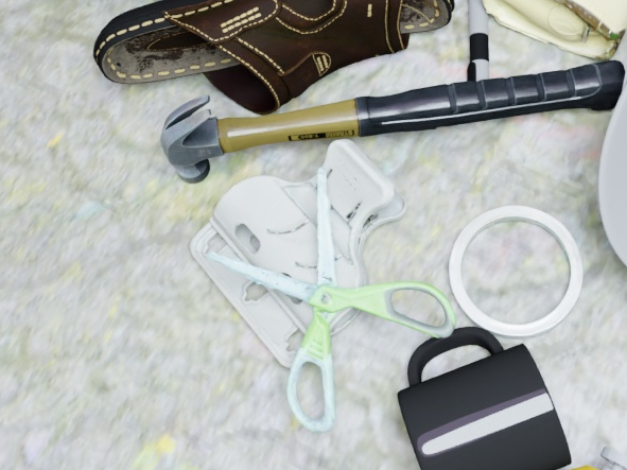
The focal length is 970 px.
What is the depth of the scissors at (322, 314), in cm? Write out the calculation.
Edge pixels: (204, 252), (334, 418)
Actual size across the line of sight: about 13.8 cm
Apparent size = sqrt((334 - 204)^2 + (418 - 252)^2) = 211 px
Distance from the camera = focal length * actual size / apparent size = 970 * 13.8 / 211 = 63.4 cm
